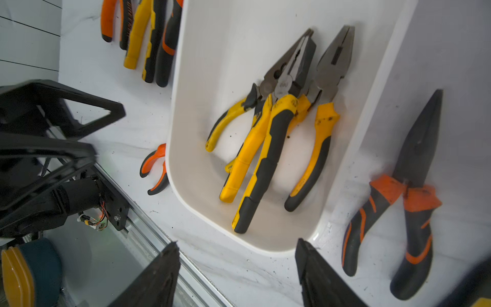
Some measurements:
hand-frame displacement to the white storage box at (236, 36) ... left 0.5 centimetres, up 11.3 centimetres, forward 17.8 centimetres
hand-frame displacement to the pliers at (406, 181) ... right 13.5 centimetres, up 0.7 centimetres, forward 5.3 centimetres
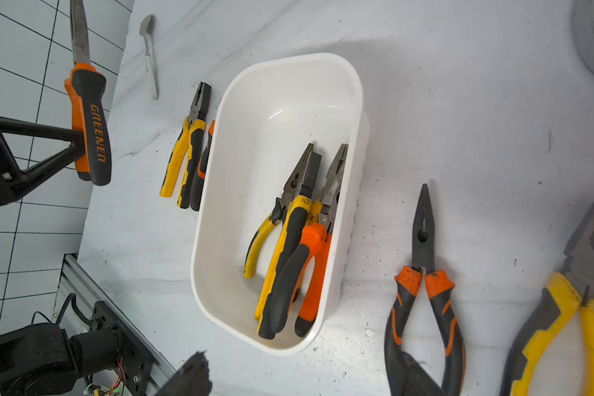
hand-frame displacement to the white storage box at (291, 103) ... left 1.2 centimetres, up 6.9 centimetres, forward 25.6 centimetres
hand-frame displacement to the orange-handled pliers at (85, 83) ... left 18.5 centimetres, up 8.7 centimetres, forward 18.0 centimetres
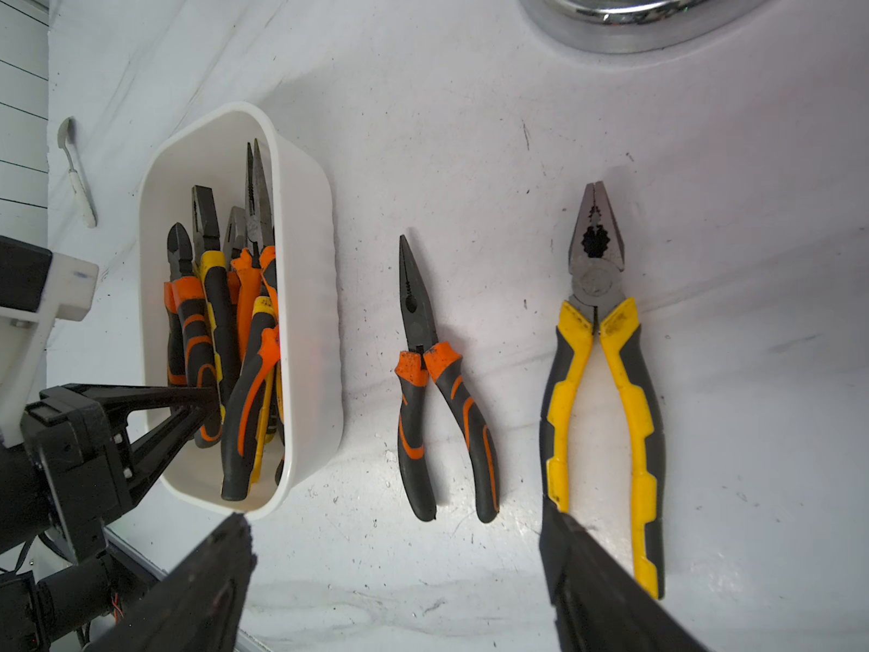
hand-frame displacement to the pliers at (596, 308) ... right 9.2 centimetres, up 1.8 centimetres, forward 9.6 centimetres
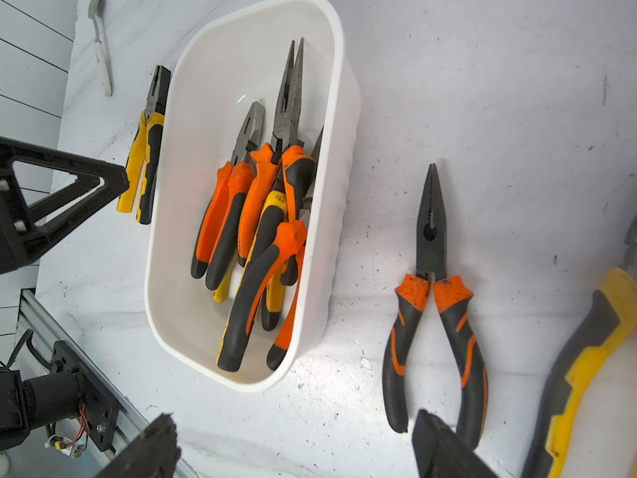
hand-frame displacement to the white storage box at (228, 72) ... left 6.2 centimetres, up 11.2 centimetres, forward 23.7 centimetres
